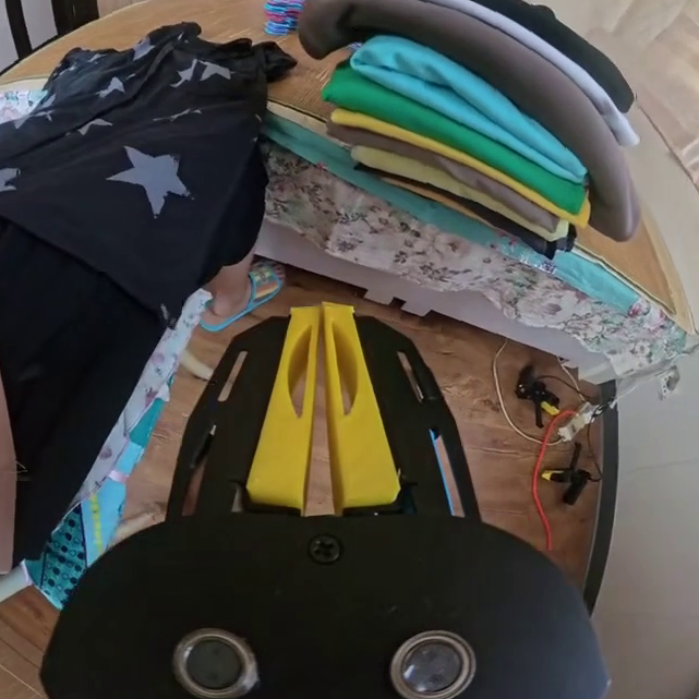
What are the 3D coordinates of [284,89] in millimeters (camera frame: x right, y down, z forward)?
(-153, -638, 572)

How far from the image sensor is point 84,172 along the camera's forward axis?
24.6cm

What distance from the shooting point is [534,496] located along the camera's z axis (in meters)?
1.36

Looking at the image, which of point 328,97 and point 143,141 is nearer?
point 143,141

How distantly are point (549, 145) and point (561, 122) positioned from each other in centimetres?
4.3

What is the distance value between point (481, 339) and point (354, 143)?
49.35 inches

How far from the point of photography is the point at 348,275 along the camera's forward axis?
4.135 feet

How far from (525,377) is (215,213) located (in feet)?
5.18

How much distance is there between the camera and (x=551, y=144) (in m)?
0.35

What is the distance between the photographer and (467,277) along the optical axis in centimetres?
91.3

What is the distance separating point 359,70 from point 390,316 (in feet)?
3.64

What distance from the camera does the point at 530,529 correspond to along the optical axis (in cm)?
131.2

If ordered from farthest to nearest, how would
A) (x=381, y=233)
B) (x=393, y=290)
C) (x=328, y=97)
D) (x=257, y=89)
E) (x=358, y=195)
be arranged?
(x=393, y=290)
(x=381, y=233)
(x=358, y=195)
(x=257, y=89)
(x=328, y=97)

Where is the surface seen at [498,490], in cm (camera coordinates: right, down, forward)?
(73.0, 69.3, 132.5)

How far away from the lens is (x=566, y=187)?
40.7 cm

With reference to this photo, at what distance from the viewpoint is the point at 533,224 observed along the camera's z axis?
51.8cm

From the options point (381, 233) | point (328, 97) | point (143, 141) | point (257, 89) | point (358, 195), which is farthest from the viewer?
point (381, 233)

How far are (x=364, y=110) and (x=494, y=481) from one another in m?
1.54

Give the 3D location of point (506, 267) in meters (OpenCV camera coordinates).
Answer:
(0.481, -0.237, 0.842)

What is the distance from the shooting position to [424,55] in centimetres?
29.3

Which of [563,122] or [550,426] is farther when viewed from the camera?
[550,426]

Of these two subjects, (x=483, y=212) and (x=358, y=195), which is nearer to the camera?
(x=483, y=212)

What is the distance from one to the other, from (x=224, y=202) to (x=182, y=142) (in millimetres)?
118
